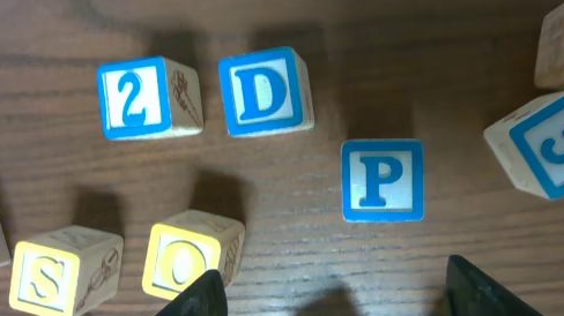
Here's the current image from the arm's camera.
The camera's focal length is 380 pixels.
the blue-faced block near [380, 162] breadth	2.9 cm
